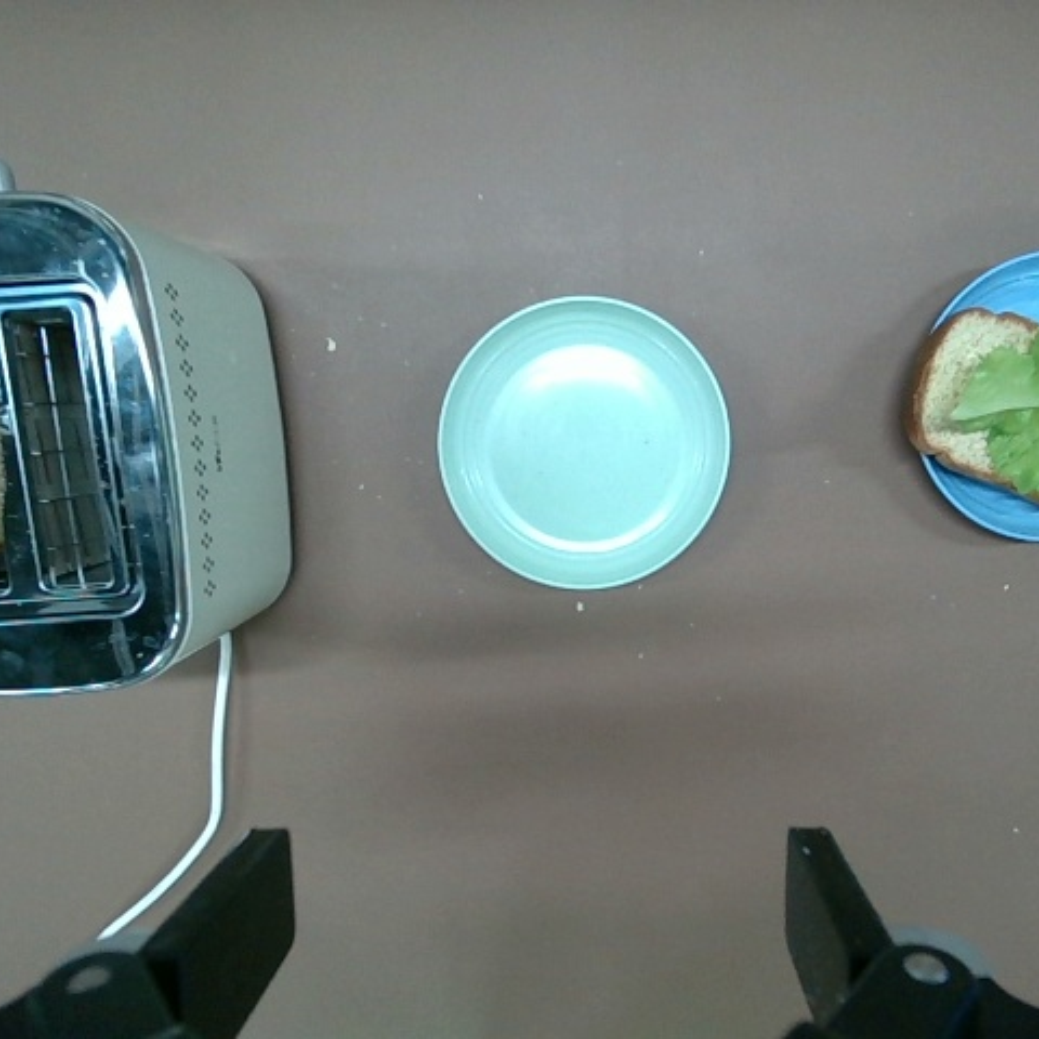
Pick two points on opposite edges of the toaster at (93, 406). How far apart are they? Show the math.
Actual size ~ 24.1 cm
Endpoints: (93, 204), (93, 689)
Size in pixels = 689 - 204 = 485 px
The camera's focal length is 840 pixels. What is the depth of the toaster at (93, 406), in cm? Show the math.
Distance from the camera = focal length * actual size / size in pixels = 840 * 24.1 / 485 = 41.7 cm
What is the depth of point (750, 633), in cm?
61.3
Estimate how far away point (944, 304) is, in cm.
58.1
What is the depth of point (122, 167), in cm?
56.0
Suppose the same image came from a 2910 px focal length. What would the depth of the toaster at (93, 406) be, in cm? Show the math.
Distance from the camera = focal length * actual size / size in pixels = 2910 * 24.1 / 485 = 144.6 cm
